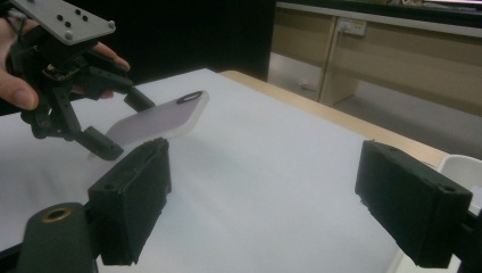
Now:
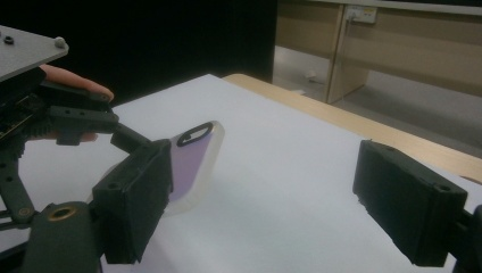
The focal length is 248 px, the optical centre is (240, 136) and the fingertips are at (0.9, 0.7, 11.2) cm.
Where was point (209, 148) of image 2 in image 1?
[197, 107]
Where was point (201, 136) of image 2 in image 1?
[192, 98]
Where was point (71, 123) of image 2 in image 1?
[100, 80]
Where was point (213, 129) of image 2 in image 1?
[201, 95]
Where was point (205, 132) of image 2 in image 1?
[195, 96]
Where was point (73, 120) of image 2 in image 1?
[102, 78]
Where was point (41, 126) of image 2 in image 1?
[80, 79]
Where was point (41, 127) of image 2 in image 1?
[80, 80]
